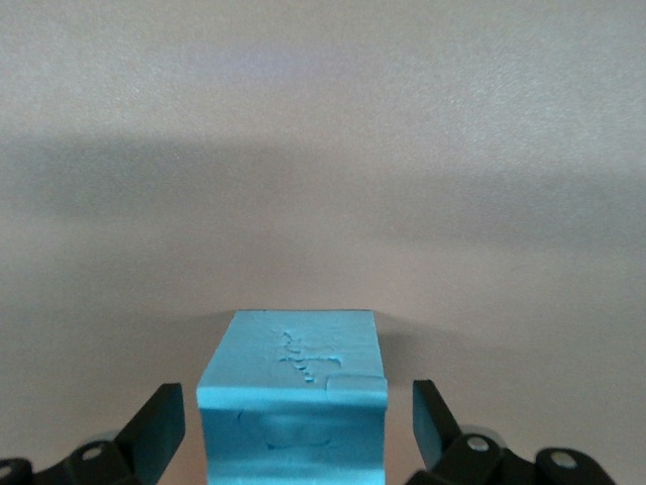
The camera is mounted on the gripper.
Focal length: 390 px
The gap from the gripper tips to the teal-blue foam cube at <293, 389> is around 4.6 centimeters.
